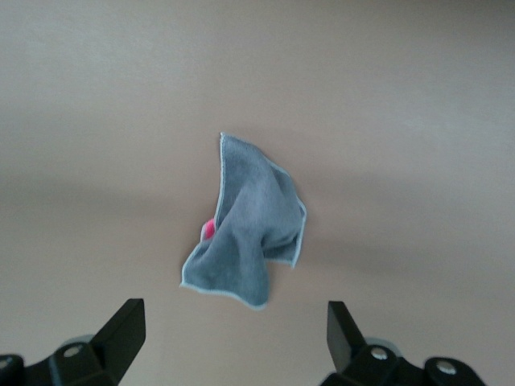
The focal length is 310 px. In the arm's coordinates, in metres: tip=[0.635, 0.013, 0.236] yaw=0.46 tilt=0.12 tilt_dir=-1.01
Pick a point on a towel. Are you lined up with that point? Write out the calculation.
Towel: at (258, 221)
Where the gripper would land: (246, 206)
Offset right in the image ~ 0.014 m
Offset up in the image ~ -0.010 m
Image right, in the arm's axes = (cos(yaw), sin(yaw)) = (cos(0.46), sin(0.46)) = (0.896, 0.444)
Image up, in the arm's axes = (-sin(yaw), cos(yaw)) = (-0.444, 0.896)
Move = offset right * image right + offset up * image up = 0.014 * (0.896, 0.444) + (-0.010) * (-0.444, 0.896) = (0.017, -0.003) m
Target = tip + move = (0.635, 0.013) + (0.017, -0.003) = (0.652, 0.010) m
Distance to move = sqrt(0.017**2 + (-0.003)**2) = 0.017 m
Lined up (within 0.02 m)? 0.017 < 0.02, so yes
